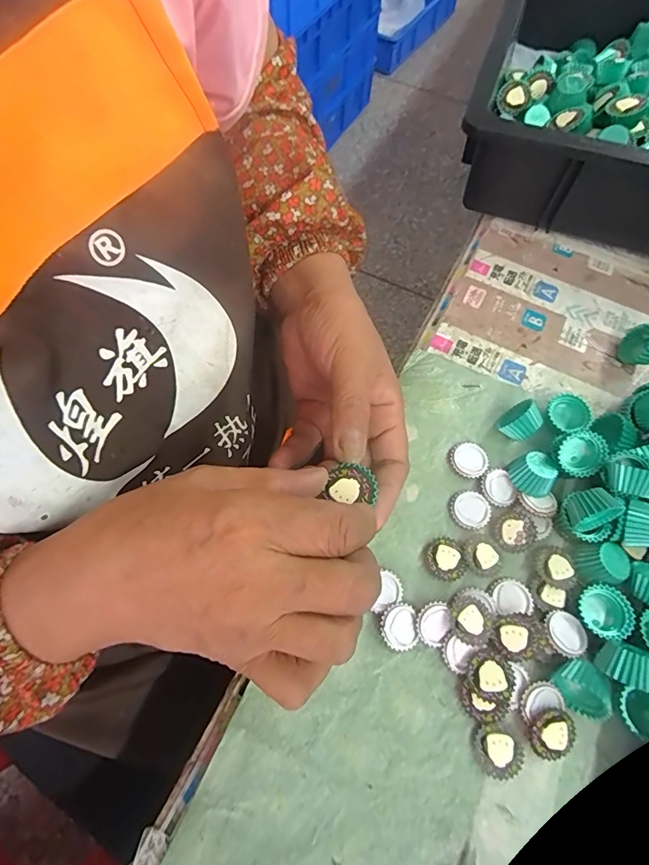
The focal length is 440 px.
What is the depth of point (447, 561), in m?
0.299
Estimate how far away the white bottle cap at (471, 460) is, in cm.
33.1
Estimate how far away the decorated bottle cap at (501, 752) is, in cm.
25.9
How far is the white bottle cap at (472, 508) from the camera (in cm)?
31.6
